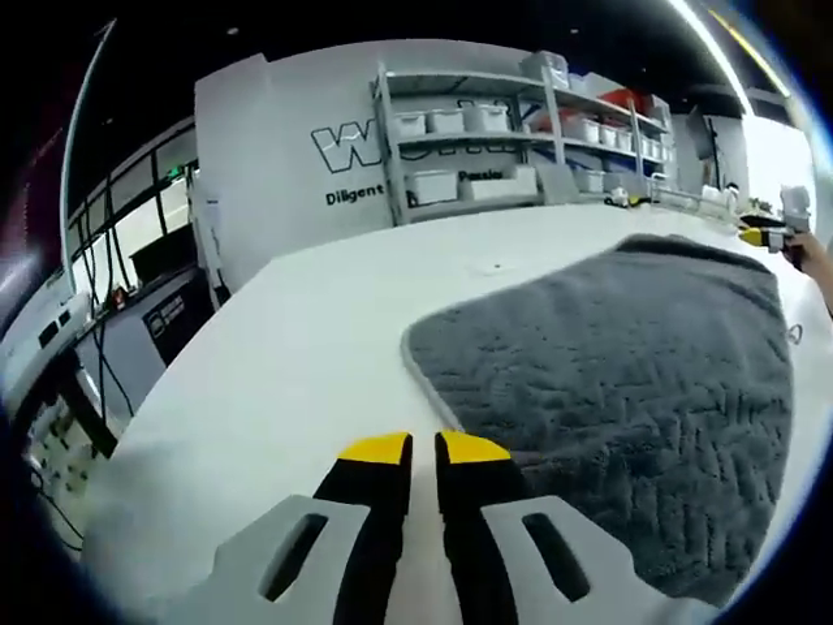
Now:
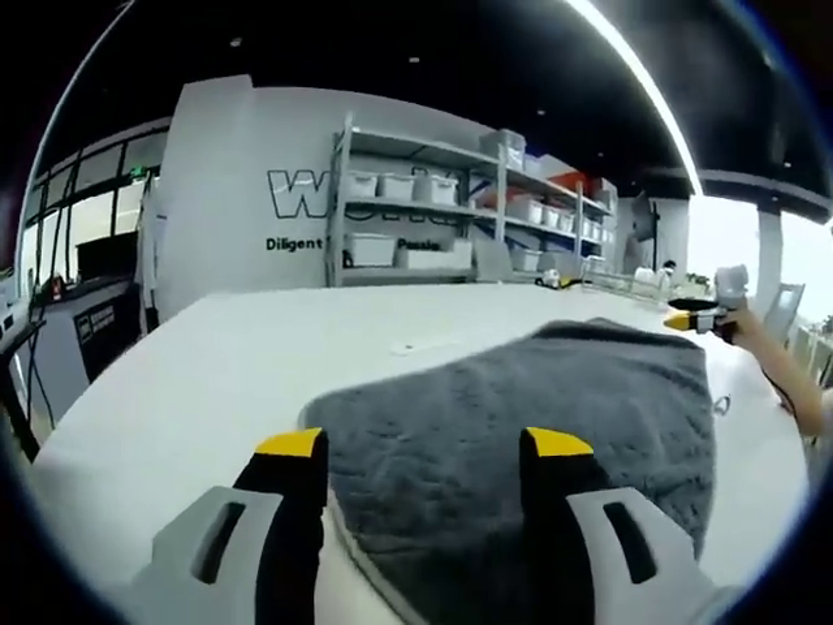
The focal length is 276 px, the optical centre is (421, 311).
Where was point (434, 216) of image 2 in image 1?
[490, 145]
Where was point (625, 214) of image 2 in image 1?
[681, 131]
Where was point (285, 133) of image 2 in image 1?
[318, 94]
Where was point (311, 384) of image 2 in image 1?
[407, 312]
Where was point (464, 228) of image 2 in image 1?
[523, 154]
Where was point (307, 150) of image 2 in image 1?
[346, 104]
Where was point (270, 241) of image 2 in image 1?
[329, 196]
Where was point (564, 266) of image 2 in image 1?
[629, 185]
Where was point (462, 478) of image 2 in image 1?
[577, 386]
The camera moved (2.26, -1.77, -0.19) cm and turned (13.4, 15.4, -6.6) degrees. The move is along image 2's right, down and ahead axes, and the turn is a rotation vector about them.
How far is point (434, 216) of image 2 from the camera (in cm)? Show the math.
In image 1: (490, 145)
Lens distortion: too large to triangulate
Depth by eye: about 288.1 cm
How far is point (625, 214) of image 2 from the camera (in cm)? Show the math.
In image 1: (681, 131)
Lens distortion: too large to triangulate
Depth by eye: about 447.6 cm
